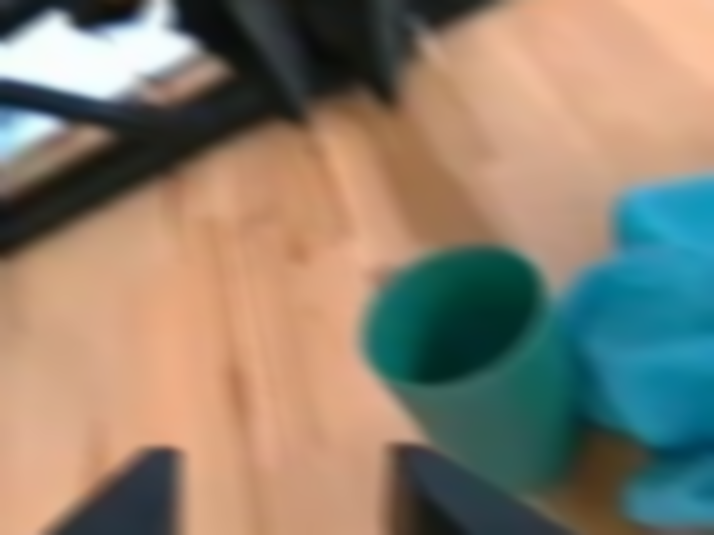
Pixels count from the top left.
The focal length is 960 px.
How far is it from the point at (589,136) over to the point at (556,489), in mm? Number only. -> 246
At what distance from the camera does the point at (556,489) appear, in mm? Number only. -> 440
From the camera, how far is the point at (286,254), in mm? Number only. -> 641
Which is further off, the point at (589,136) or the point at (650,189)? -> point at (589,136)
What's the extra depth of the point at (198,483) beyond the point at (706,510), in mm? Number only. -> 138
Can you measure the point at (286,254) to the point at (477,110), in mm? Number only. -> 162
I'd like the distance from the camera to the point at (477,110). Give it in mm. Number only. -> 667
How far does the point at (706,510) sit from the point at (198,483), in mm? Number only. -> 264
